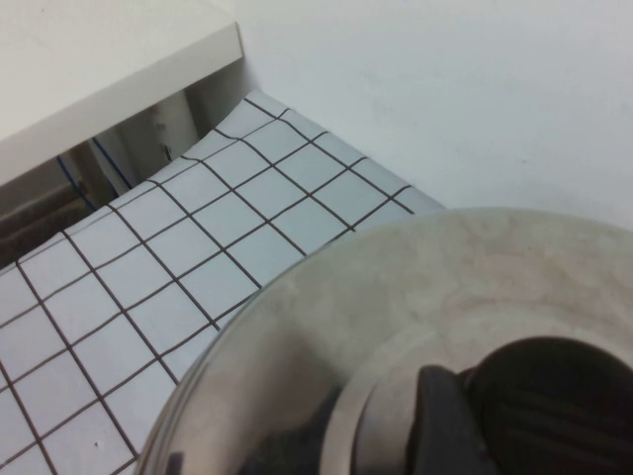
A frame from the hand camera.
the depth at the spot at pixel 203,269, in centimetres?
43.3 centimetres
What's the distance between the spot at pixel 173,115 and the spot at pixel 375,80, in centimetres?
22.8 centimetres
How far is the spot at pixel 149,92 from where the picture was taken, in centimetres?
51.7 centimetres
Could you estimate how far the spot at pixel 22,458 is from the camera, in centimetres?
35.1 centimetres
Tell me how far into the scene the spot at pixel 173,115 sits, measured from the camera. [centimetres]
57.9 centimetres
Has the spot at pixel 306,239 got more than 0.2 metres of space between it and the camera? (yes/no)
yes
